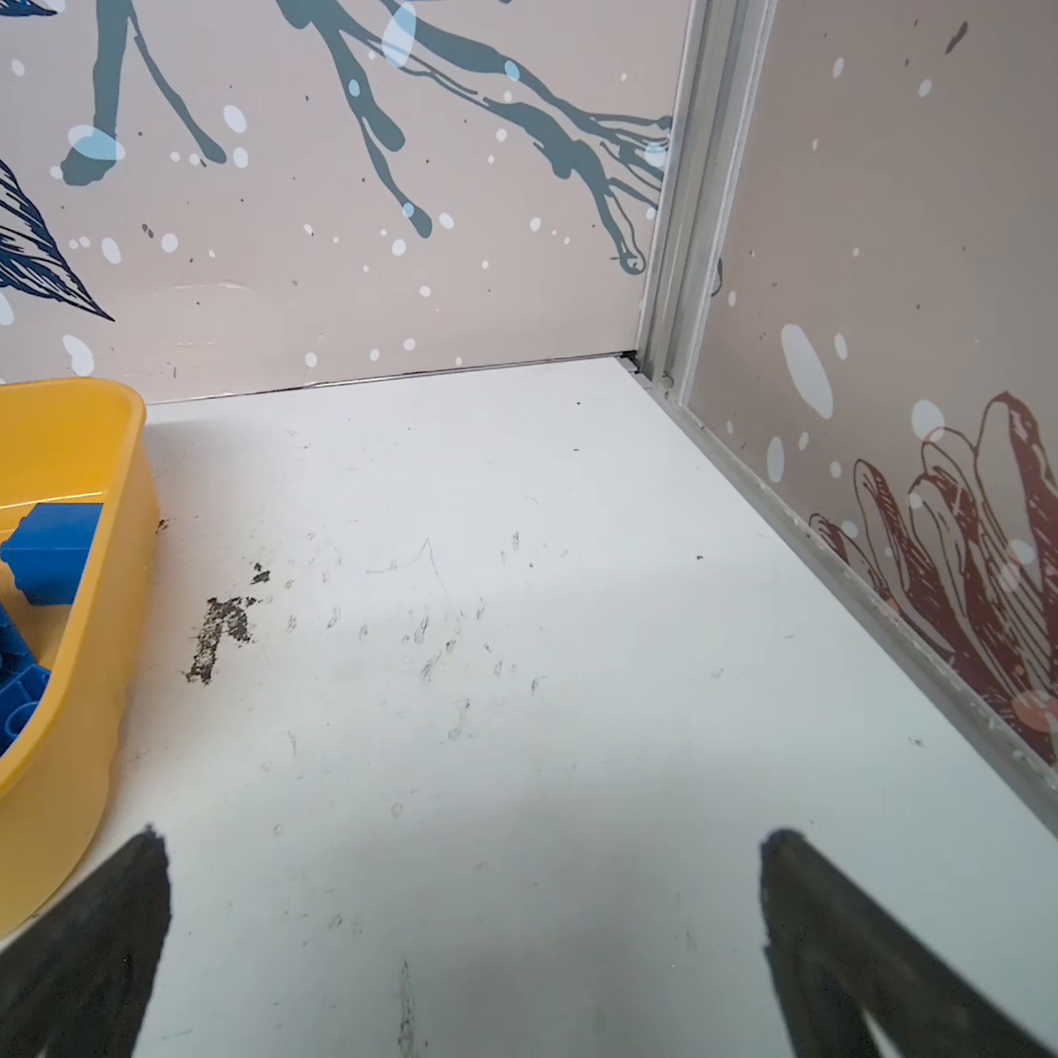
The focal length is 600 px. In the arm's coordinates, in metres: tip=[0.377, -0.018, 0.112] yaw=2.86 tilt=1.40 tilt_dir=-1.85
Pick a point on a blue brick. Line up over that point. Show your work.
Blue brick: at (48, 545)
Where the gripper would land: below the picture
Error right in the picture ≈ -0.178 m
Error up in the picture ≈ 0.155 m
Picture right, in the arm's axes = (cos(yaw), sin(yaw)) = (cos(2.86), sin(2.86)) = (-0.961, 0.278)
Picture up, in the arm's axes = (-sin(yaw), cos(yaw)) = (-0.278, -0.961)
Move = error right × picture right + error up × picture up = -0.178 × (-0.961, 0.278) + 0.155 × (-0.278, -0.961) = (0.128, -0.198) m
New position = tip + move = (0.377, -0.018) + (0.128, -0.198) = (0.505, -0.216) m
Distance to move = √(0.128² + (-0.198)²) = 0.236 m
Lined up to begin with (within 0.02 m)? 0.236 ≥ 0.02, so no
